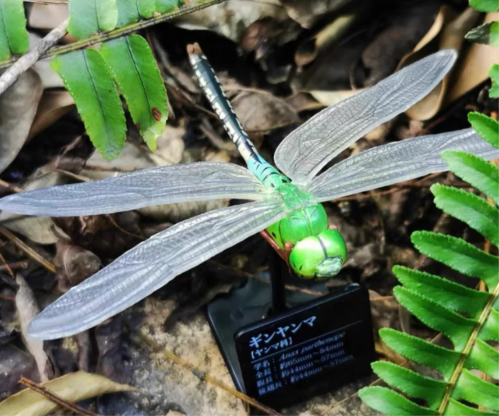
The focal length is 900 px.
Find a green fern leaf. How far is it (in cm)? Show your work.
Pixel: (138, 84)
Edges: (122, 38), (155, 149)
Span in pixels = √((155 − 122)² + (149 − 38)²) = 116 px
Real span ≈ 3.3 cm
Depth = focal length × real span / span in pixels = 900 × 3.3 / 116 = 25.6 cm
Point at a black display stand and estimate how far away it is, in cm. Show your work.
Pixel: (293, 336)
Edges: (213, 333), (373, 341)
Span in pixels = √((373 − 213)² + (341 − 333)²) = 160 px
Real span ≈ 4.6 cm
Depth = focal length × real span / span in pixels = 900 × 4.6 / 160 = 25.9 cm
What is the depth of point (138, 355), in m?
0.272
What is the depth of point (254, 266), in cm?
28.7
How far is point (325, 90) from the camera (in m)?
0.303
